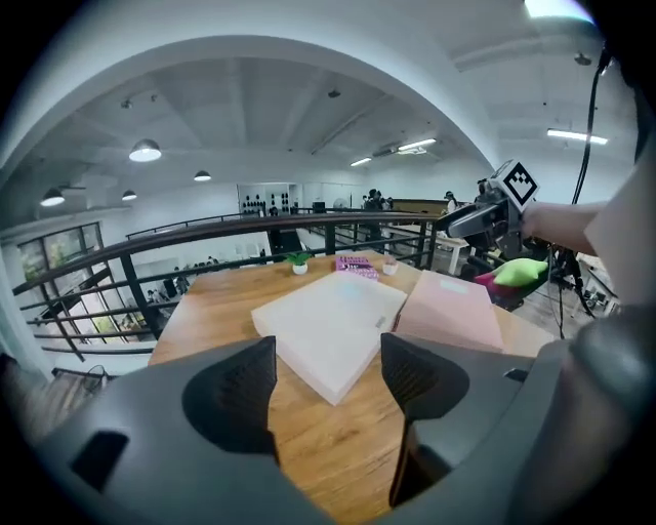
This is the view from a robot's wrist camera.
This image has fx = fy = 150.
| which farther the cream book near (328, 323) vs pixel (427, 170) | pixel (427, 170) |
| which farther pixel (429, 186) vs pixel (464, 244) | pixel (429, 186) |
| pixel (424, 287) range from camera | 0.42 meters |
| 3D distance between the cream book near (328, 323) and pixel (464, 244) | 1.91 meters |
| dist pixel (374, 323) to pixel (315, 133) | 5.67 meters |
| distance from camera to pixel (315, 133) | 4.11 meters |
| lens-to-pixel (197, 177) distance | 3.44 meters |
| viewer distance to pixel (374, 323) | 0.29 meters |
